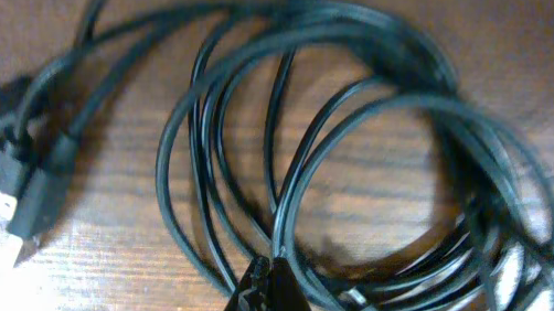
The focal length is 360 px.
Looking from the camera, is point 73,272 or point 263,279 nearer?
point 263,279

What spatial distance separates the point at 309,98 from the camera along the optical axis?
12.4 centimetres

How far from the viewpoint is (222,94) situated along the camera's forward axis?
12.1 centimetres

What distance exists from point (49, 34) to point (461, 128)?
0.14m

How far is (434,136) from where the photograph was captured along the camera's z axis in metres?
0.13

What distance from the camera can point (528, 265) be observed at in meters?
0.13

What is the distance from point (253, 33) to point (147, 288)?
10.0cm

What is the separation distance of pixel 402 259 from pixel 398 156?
39mm

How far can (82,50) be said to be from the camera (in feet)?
0.39

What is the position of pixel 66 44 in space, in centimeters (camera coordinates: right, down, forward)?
(-7.2, -3.8, 12.1)

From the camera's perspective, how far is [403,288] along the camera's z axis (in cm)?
13.0

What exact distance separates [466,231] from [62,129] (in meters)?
0.15

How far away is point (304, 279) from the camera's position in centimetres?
12.3

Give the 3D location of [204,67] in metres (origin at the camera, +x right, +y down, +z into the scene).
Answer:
(-0.025, -0.030, 0.122)

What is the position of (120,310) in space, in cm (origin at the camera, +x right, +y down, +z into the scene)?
(-5.9, 5.8, 13.5)

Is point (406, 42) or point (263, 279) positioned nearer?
point (263, 279)

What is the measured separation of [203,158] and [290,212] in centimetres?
3.6

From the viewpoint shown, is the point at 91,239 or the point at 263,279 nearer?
the point at 263,279

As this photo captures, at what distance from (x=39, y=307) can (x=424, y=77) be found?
16.1cm

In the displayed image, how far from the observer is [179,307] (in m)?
0.14

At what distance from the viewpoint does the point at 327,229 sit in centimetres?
13.1
